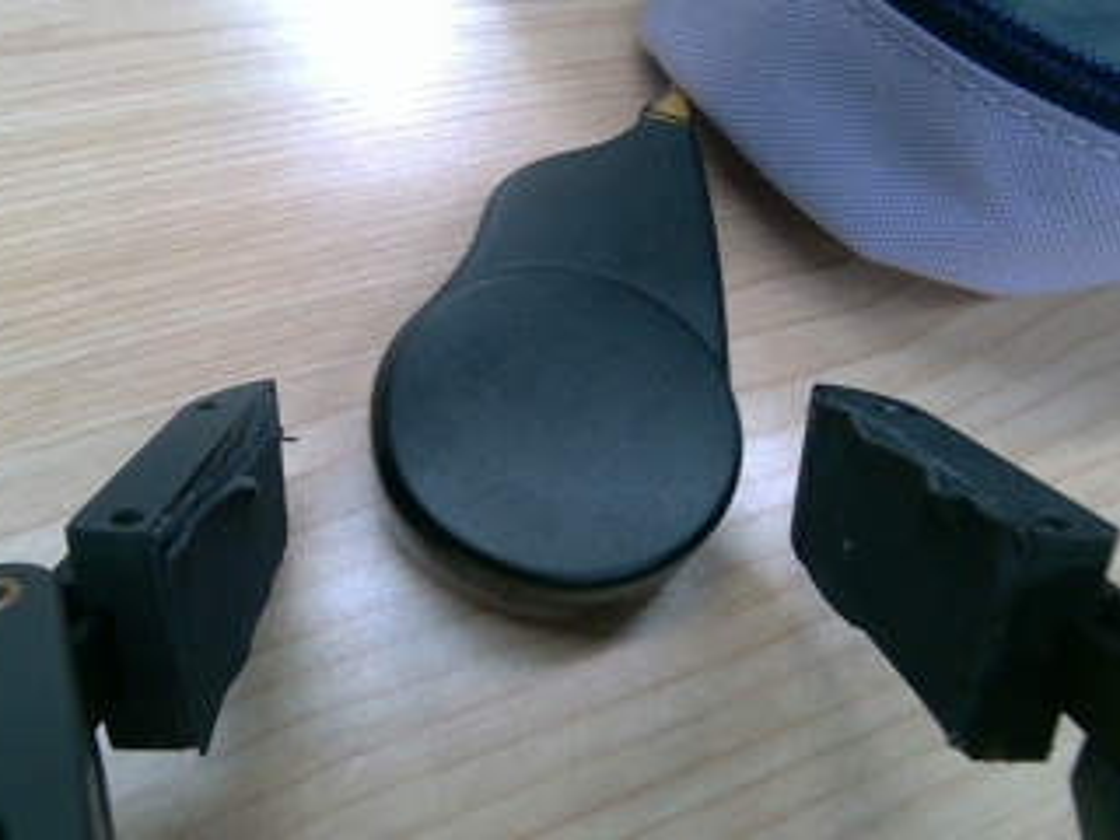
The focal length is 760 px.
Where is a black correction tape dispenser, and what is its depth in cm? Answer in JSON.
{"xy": [554, 411], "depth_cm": 9.4}
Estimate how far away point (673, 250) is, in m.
0.103
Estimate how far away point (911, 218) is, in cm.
11.0
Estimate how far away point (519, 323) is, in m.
0.093
